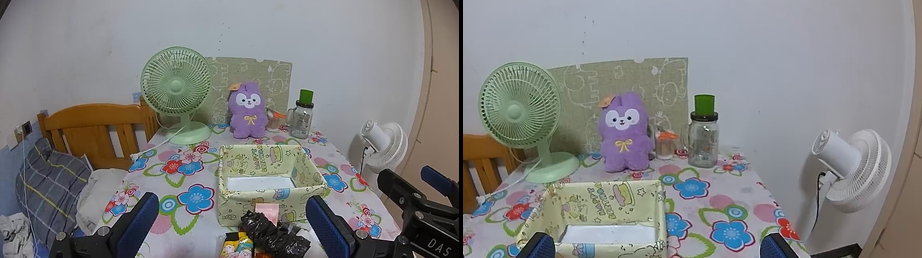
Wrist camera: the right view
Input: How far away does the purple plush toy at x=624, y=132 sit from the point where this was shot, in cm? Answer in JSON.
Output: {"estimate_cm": 62.5}
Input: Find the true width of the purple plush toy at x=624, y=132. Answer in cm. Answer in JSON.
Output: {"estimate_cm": 12.9}
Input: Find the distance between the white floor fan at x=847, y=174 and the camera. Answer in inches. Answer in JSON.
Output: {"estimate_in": 23.4}
